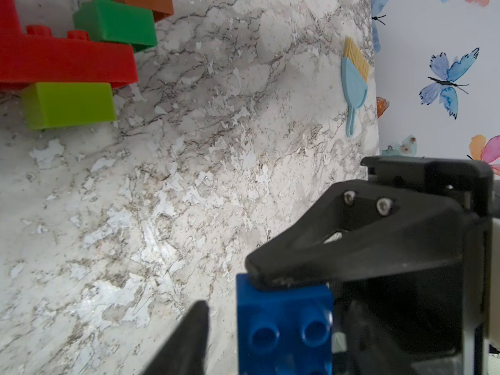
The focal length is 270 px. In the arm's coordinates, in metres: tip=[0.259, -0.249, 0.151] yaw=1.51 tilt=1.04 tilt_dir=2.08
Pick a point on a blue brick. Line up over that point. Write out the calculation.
Blue brick: pixel (284, 320)
Spot straight below the gripper: (101, 246)
Offset right in the picture ≈ -0.012 m (as if seen from straight overhead; perspective puts the point's pixel right of the landing spot)
Offset up in the picture ≈ 0.006 m (as if seen from straight overhead; perspective puts the point's pixel below the landing spot)
Picture right, in the arm's axes = (cos(yaw), sin(yaw)) = (cos(1.51), sin(1.51)) = (0.061, 0.998)
Picture up, in the arm's axes = (-sin(yaw), cos(yaw)) = (-0.998, 0.061)
Move = offset right * picture right + offset up * picture up = -0.012 * (0.061, 0.998) + 0.006 * (-0.998, 0.061) = (-0.007, -0.012) m
Target = tip + move = (0.259, -0.249) + (-0.007, -0.012) = (0.252, -0.261) m
Length of the move = sqrt((-0.007)^2 + (-0.012)^2) = 0.014 m
Lined up to begin with (within 0.02 m)? 0.014 < 0.02, so yes
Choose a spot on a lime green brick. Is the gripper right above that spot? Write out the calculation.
Lime green brick: pixel (56, 104)
Spot straight below the gripper: (101, 246)
Offset right in the picture ≈ -0.034 m
Offset up in the picture ≈ 0.076 m
Picture right, in the arm's axes = (cos(yaw), sin(yaw)) = (cos(1.51), sin(1.51)) = (0.061, 0.998)
Picture up, in the arm's axes = (-sin(yaw), cos(yaw)) = (-0.998, 0.061)
Move = offset right * picture right + offset up * picture up = -0.034 * (0.061, 0.998) + 0.076 * (-0.998, 0.061) = (-0.078, -0.029) m
Target = tip + move = (0.259, -0.249) + (-0.078, -0.029) = (0.181, -0.278) m
Length of the move = sqrt((-0.078)^2 + (-0.029)^2) = 0.083 m
Lined up (within 0.02 m)? 0.083 >= 0.02, so no
